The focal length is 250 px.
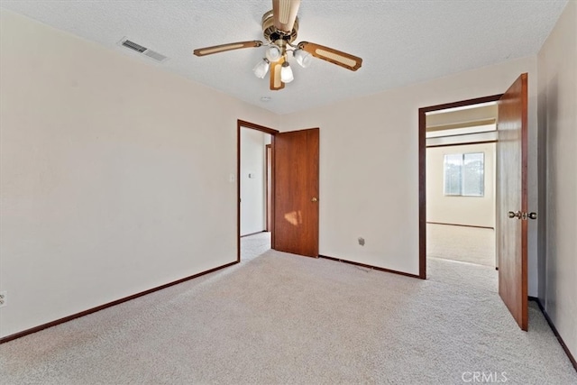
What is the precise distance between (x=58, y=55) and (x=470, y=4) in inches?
121

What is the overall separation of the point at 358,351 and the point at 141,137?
8.74ft

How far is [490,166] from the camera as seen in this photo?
638 cm

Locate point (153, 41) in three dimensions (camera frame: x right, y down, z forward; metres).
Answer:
(-1.14, -1.28, 2.11)

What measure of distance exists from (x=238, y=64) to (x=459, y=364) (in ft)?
9.80

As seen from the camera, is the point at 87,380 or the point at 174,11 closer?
the point at 87,380

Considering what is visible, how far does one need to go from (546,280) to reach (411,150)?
1713 mm

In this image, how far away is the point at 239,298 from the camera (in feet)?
8.05

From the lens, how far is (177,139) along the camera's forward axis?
2.82m

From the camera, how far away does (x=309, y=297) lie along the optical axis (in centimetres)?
249

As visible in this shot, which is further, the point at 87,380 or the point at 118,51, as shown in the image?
the point at 118,51

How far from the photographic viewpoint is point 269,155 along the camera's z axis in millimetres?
5965

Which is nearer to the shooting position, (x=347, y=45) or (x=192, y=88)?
(x=347, y=45)

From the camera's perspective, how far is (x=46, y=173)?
1937 mm

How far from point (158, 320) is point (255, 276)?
1.21 meters

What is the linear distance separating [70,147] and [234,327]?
1.99m

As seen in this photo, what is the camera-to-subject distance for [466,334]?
1855 millimetres

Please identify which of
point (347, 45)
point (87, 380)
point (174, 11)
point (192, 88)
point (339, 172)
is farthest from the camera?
point (339, 172)

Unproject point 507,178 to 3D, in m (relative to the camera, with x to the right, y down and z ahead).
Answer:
(1.96, -0.13, 2.23)

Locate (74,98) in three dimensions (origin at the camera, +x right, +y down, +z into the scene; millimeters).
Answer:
(-1779, -779, 2068)

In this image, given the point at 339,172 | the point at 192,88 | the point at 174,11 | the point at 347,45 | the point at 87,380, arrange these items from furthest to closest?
the point at 339,172 → the point at 192,88 → the point at 347,45 → the point at 174,11 → the point at 87,380

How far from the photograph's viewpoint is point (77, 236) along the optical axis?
6.90 feet

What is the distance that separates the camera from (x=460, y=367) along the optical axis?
1527mm
